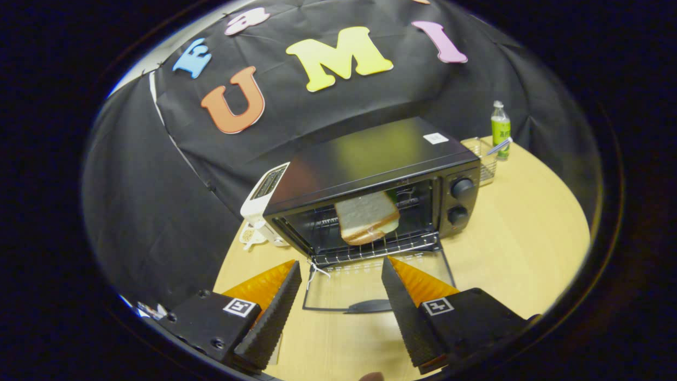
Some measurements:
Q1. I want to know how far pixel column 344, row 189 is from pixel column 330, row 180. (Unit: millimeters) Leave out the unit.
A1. 39

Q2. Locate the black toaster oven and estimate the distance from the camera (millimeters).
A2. column 370, row 158, 254mm

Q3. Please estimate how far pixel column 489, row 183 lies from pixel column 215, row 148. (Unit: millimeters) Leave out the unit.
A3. 1011

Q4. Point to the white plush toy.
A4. Not visible

